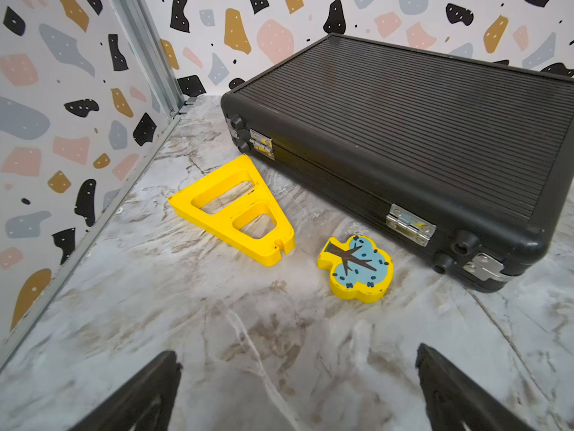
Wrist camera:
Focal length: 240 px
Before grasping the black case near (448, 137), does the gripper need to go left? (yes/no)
No.

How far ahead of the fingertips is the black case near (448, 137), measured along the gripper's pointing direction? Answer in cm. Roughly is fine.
About 14 cm.

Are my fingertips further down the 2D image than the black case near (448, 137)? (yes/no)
Yes.

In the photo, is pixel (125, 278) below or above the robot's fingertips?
Above.

